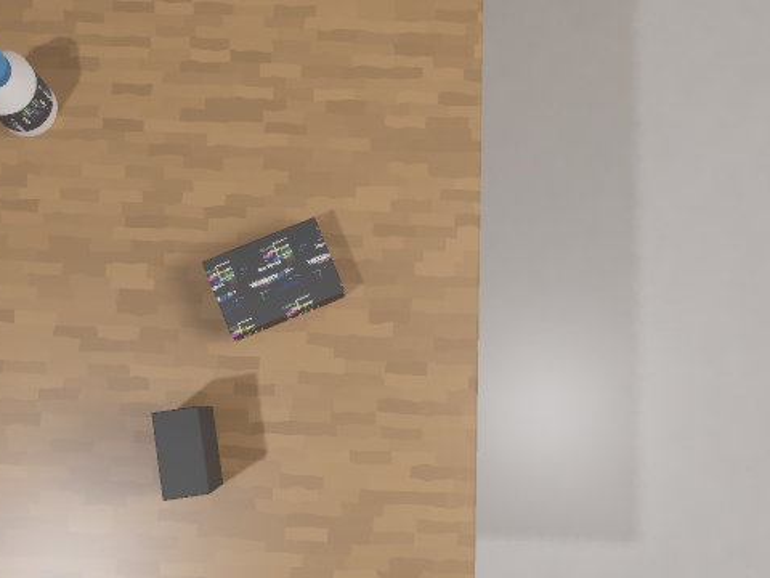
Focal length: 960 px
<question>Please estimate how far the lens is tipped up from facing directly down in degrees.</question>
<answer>8</answer>
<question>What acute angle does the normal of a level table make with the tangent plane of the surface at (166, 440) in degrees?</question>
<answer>90</answer>
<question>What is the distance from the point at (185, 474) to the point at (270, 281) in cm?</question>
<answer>17.3</answer>
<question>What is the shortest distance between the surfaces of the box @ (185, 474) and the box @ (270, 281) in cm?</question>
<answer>5.8</answer>
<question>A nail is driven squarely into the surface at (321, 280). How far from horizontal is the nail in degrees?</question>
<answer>90</answer>
